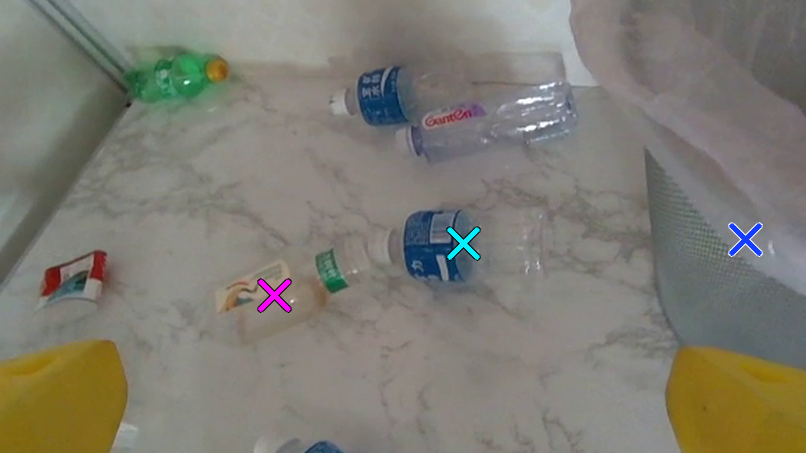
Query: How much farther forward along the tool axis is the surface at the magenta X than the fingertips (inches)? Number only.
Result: 13.1
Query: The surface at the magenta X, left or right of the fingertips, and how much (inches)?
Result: 4.4 to the left
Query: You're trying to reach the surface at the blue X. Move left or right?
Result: right
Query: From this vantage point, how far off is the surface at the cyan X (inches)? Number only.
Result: 18.8
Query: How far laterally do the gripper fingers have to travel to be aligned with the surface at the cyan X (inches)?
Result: 2.2 to the right
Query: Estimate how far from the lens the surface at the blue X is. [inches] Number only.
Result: 7.2
